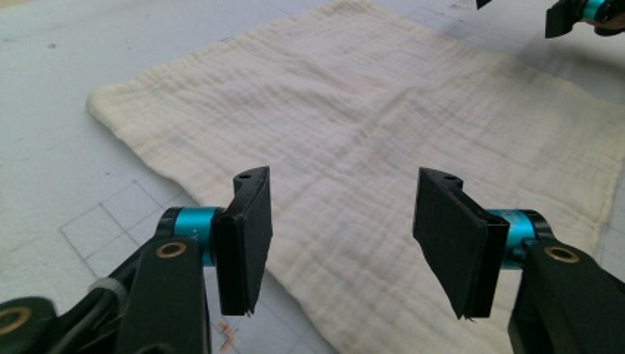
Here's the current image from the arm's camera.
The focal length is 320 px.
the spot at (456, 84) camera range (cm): 26
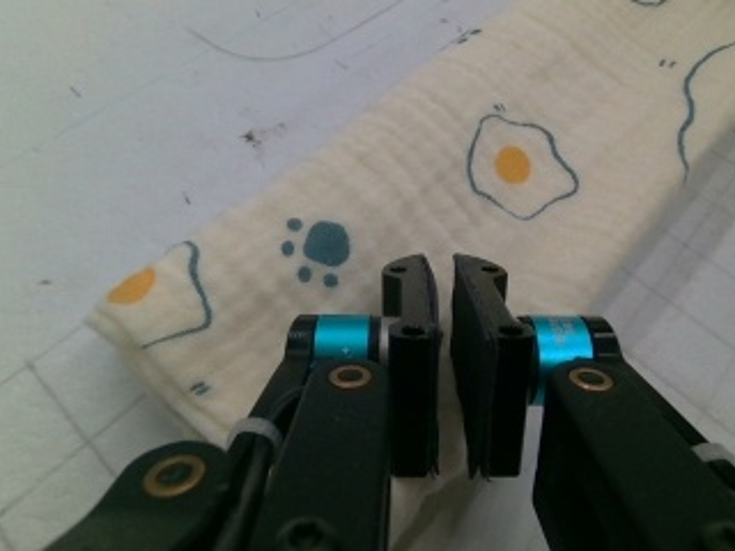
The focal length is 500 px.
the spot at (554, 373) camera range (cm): 7
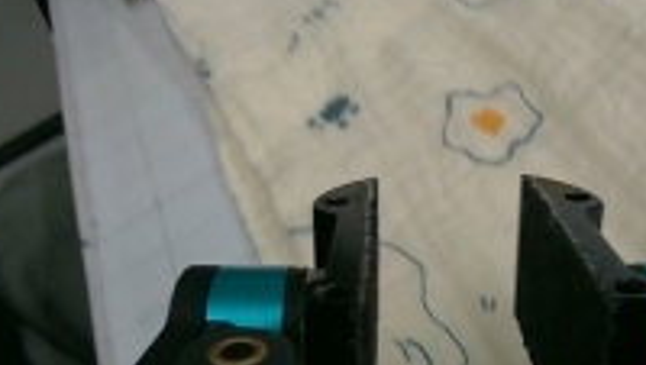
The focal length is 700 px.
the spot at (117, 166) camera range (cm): 25
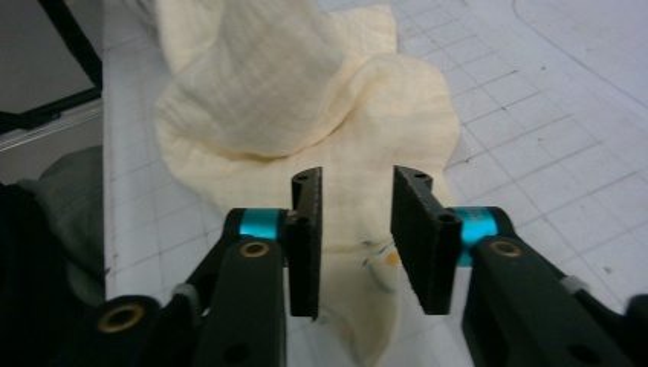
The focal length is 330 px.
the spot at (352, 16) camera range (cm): 21
